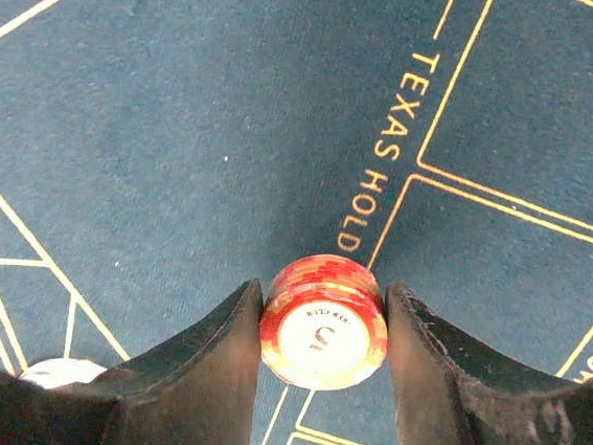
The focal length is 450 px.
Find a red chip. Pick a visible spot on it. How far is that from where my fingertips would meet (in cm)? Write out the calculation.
Where the fingertips would meet: pixel (323, 290), depth ≈ 14.9 cm
Red chip: pixel (323, 326), depth ≈ 13.1 cm
Ahead = object depth - fingertip depth = 13.1 - 14.9 = -1.8 cm
Right of the fingertips ≈ 0.0 cm
Down from the fingertips ≈ 0.8 cm
Distance = √(ahead² + right² + down²) = √((-1.8)² + 0.0² + 0.8²) = 2.0 cm
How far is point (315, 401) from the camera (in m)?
0.190
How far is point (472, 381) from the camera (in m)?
0.066
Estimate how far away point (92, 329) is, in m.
0.182
